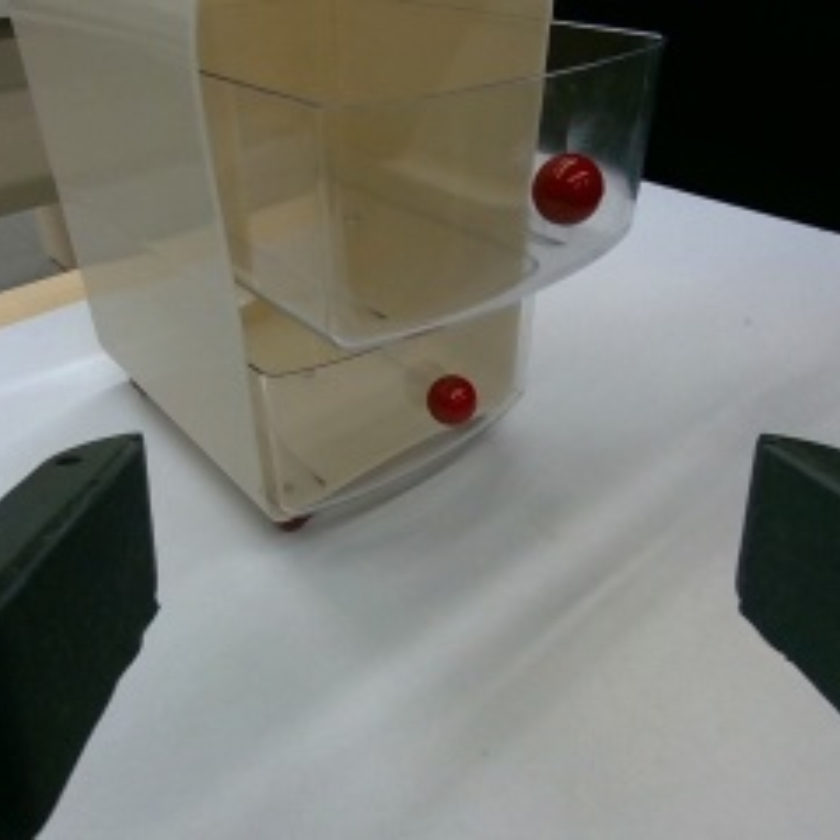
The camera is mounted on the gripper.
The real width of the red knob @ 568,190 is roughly 17 mm.
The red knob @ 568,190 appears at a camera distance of 185 mm.
